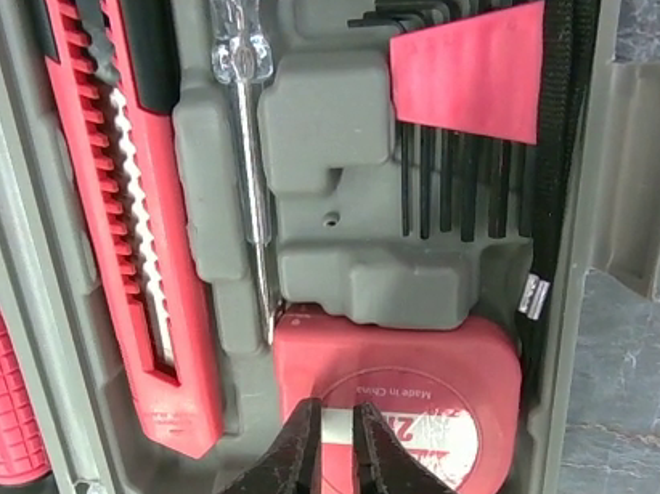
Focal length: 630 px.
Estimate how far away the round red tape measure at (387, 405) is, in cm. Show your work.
Physical size ≈ 5.7 cm
Opposite edges: (280, 398), (519, 414)
Size in the image = √((519 − 280)² + (414 − 398)²) = 240 px
Distance = focal length × physical size ÷ size in the image = 630 × 5.7 ÷ 240 = 15.0 cm
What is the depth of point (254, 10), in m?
0.122
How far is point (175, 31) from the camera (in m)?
0.128
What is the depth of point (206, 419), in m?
0.168
